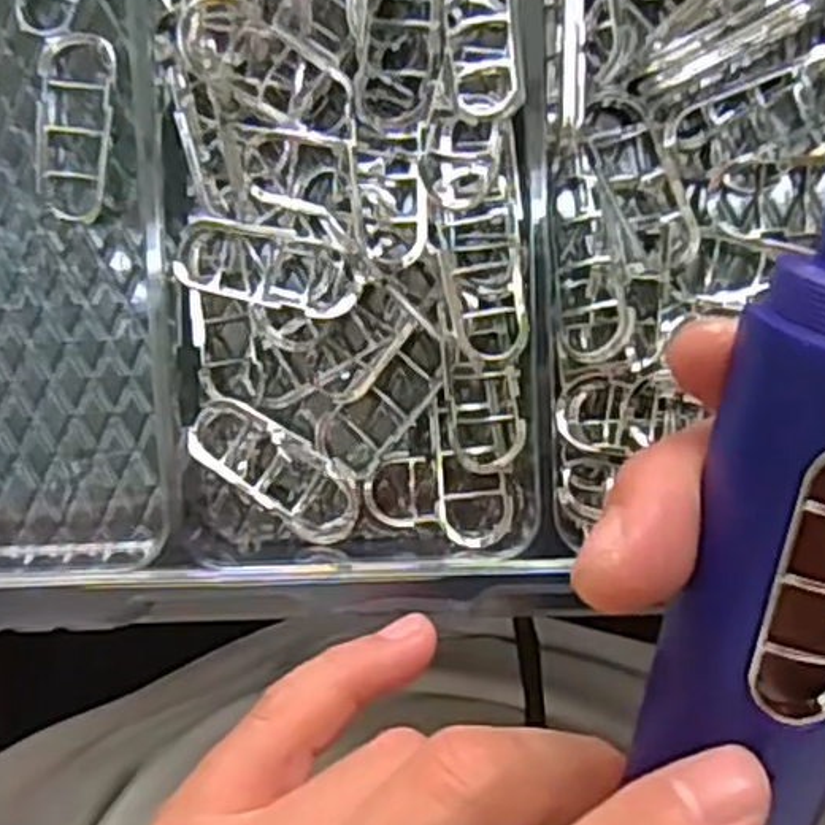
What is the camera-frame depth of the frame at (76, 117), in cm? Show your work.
Edges: (78, 32), (72, 224)
Real span across the view ≈ 5.5 cm
Apparent span = √((78 - 72)² + (224 - 32)²) = 192 px
Focal length ≈ 1030 px
Depth = focal length × real span / apparent span = 1030 × 5.5 / 192 = 29.5 cm
